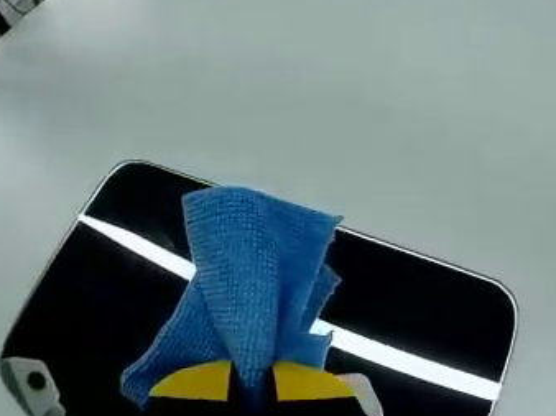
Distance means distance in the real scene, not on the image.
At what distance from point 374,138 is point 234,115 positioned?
0.087m

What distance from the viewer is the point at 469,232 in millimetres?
152

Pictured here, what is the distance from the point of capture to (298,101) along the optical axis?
0.211 metres

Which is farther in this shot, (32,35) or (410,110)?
(32,35)

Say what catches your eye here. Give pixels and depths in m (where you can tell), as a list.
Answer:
- blue cleaning cloth [247,277]: 0.109 m
- mirror [99,301]
- white table [379,71]: 0.217 m

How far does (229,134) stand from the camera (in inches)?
8.05

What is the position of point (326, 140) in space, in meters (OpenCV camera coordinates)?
(0.028, -0.038, 0.192)

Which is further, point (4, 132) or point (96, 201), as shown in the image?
point (4, 132)

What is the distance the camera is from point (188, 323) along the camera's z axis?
0.114m

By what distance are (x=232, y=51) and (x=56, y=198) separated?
17.2 cm

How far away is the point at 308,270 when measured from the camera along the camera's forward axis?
4.58 inches

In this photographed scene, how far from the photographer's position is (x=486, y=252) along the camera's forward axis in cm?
14.5

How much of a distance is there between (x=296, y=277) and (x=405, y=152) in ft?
0.347

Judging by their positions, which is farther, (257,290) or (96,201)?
(96,201)

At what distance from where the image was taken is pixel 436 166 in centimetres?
17.3

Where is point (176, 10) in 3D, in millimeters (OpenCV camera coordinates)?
(-101, -211, 314)

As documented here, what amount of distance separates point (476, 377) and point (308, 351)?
0.075m

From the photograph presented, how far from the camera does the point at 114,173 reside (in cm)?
19.7
